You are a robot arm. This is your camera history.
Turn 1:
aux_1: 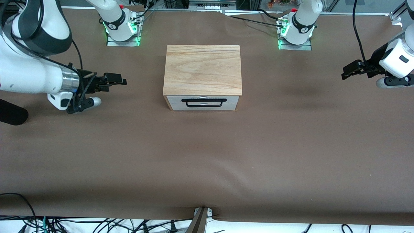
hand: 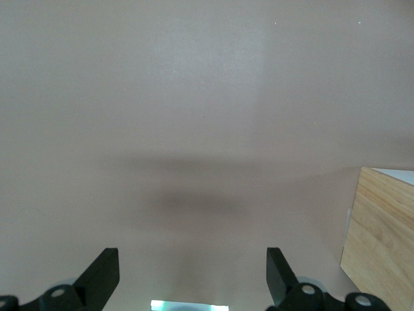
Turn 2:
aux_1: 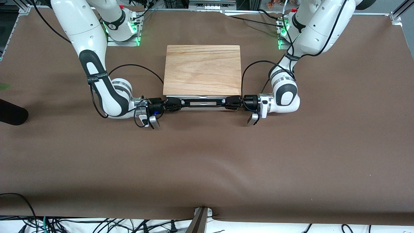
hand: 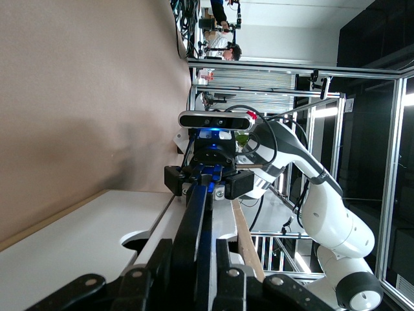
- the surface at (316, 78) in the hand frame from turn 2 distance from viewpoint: 1334 mm.
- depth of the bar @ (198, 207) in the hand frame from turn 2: 185 mm.
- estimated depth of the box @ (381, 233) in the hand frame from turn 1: 495 mm.
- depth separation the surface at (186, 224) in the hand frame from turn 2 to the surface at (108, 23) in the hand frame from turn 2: 219 mm.
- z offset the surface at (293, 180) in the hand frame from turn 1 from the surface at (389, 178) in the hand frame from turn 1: 82 mm.
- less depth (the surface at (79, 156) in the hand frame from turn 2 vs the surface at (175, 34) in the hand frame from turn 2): The surface at (79, 156) in the hand frame from turn 2.
